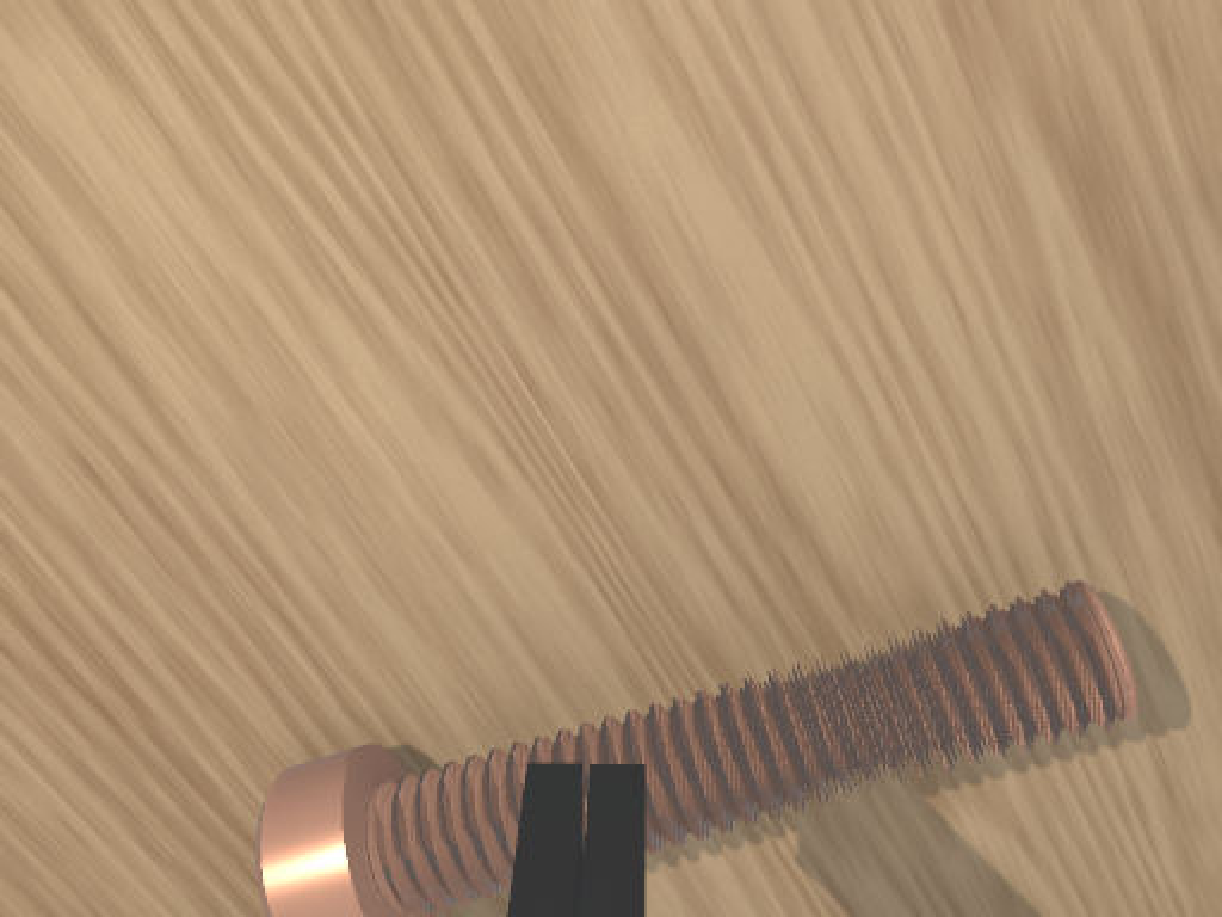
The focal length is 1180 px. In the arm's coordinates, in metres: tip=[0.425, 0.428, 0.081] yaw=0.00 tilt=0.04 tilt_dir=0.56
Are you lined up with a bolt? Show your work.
Bolt: at (693, 758)
Spot straight below the gripper: (590, 584)
Gap right in the image ~ 0.014 m
Gap up in the image ~ -0.015 m
Image right, in the arm's axes = (cos(yaw), sin(yaw)) = (cos(0.00), sin(0.00)) = (1.000, 0.000)
Image up, in the arm's axes = (-sin(yaw), cos(yaw)) = (0.000, 1.000)
Move = gap right * image right + gap up * image up = 0.014 * (1.000, 0.000) + (-0.015) * (0.000, 1.000) = (0.014, -0.015) m
New position = tip + move = (0.425, 0.428) + (0.014, -0.015) = (0.439, 0.413) m
Length of the move = sqrt(0.014**2 + (-0.015)**2) = 0.021 m
Lined up (within 0.02 m)? 0.021 >= 0.02, so no
